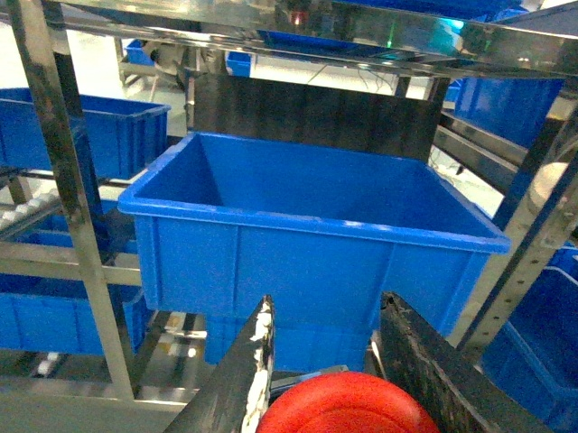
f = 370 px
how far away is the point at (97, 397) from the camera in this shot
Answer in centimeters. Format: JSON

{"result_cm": 79.8}

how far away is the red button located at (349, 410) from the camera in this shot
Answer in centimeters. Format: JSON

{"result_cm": 7.0}

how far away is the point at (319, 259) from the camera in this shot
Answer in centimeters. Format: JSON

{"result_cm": 43.5}

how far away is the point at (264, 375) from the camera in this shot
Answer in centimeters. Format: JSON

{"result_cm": 7.5}

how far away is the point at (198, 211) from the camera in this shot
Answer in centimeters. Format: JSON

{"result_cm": 39.4}

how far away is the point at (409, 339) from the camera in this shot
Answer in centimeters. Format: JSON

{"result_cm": 7.8}

